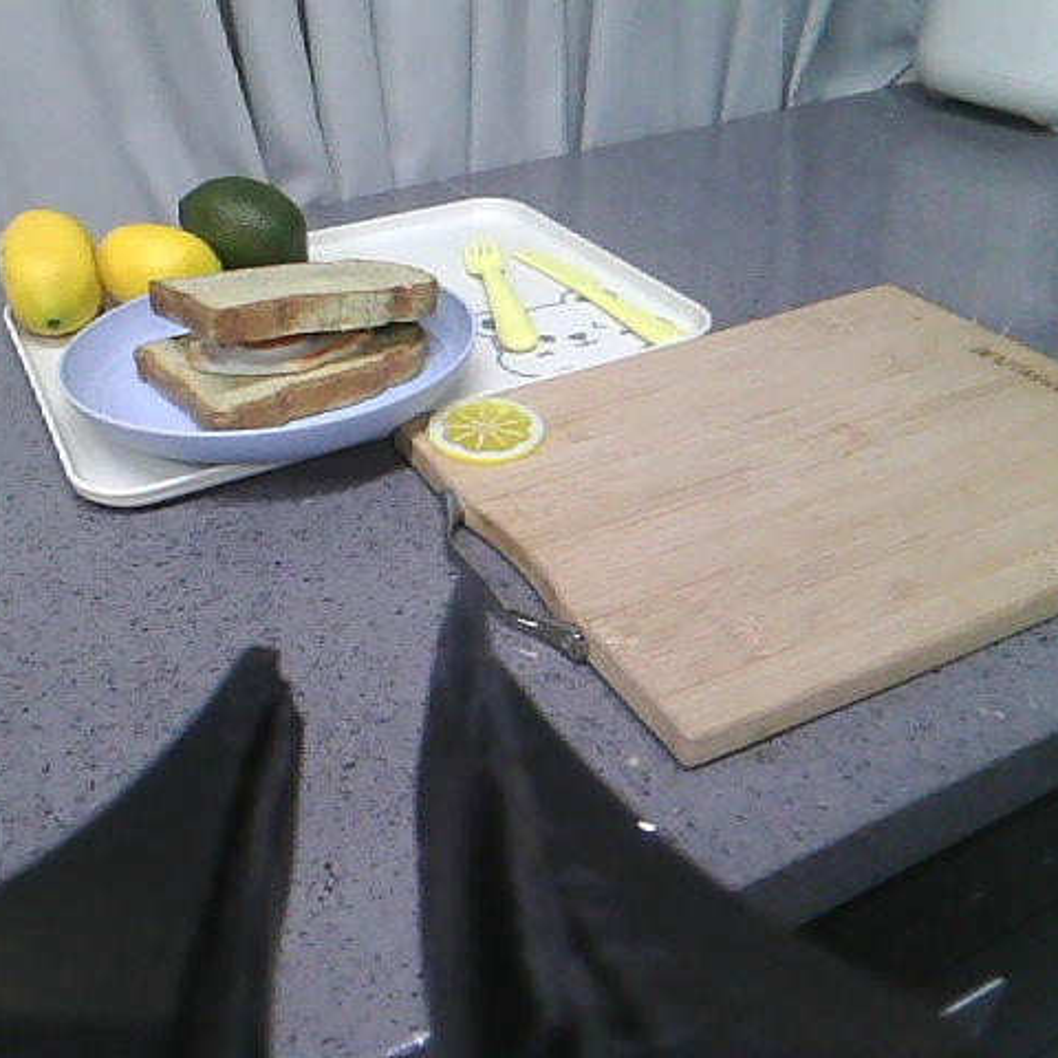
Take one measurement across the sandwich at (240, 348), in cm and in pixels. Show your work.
Actual size ≈ 15.9 cm
Opposite edges: (135, 359), (425, 330)
Size in pixels = √((425 - 135)² + (359 - 330)²) = 291 px
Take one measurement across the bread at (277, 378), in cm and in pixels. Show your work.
Actual size ≈ 13.8 cm
Opposite edges: (157, 387), (419, 369)
Size in pixels = √((419 - 157)² + (387 - 369)²) = 263 px
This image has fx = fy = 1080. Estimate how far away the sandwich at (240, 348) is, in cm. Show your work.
Depth = focal length × actual size / size in pixels = 1080 × 15.9 / 291 = 59.0 cm
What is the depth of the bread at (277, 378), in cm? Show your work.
Depth = focal length × actual size / size in pixels = 1080 × 13.8 / 263 = 56.7 cm
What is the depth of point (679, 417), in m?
0.535
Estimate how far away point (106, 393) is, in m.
0.584
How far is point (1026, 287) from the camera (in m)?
0.675
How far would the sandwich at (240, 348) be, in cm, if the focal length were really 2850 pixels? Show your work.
Depth = focal length × actual size / size in pixels = 2850 × 15.9 / 291 = 155.7 cm
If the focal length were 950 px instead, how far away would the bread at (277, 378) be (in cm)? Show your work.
Depth = focal length × actual size / size in pixels = 950 × 13.8 / 263 = 49.8 cm
